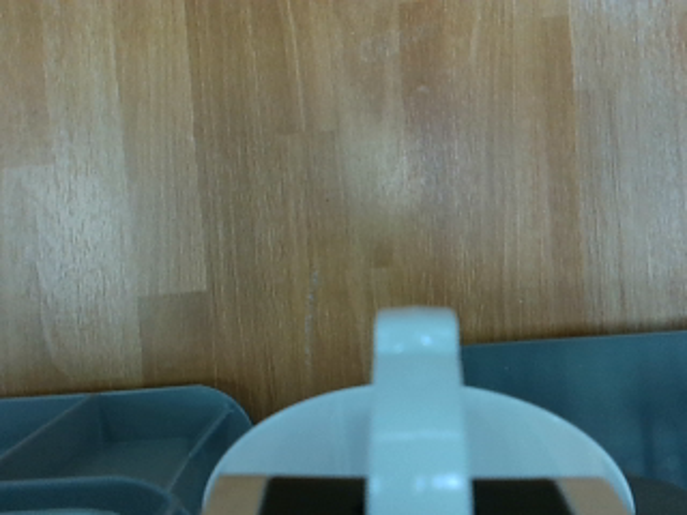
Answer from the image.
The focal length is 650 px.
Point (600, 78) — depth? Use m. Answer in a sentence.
The z-distance from the camera to point (600, 78) is 0.256 meters.
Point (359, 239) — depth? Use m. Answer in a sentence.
The z-distance from the camera to point (359, 239) is 0.256 meters.
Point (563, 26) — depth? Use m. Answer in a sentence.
The z-distance from the camera to point (563, 26) is 0.255 meters.
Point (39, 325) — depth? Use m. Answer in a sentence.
The z-distance from the camera to point (39, 325) is 0.254 meters.
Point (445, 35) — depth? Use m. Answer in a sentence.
The z-distance from the camera to point (445, 35) is 0.254 meters.
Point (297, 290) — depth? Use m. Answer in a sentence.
The z-distance from the camera to point (297, 290) is 0.256 meters.
